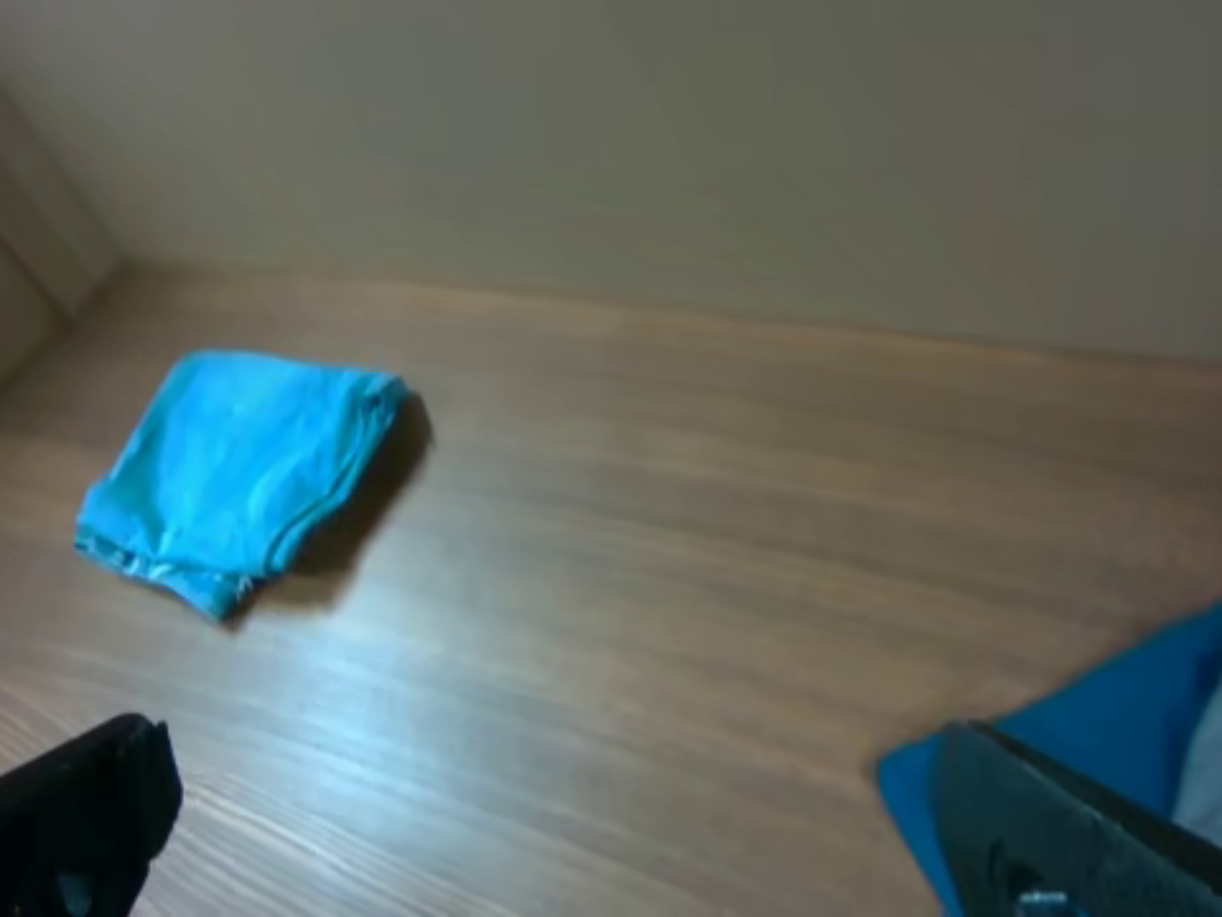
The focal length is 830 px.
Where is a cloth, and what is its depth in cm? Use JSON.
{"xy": [258, 436], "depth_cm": 73.0}
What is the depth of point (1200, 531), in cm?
53.0
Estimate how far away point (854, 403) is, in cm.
65.3
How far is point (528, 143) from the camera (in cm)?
66.2
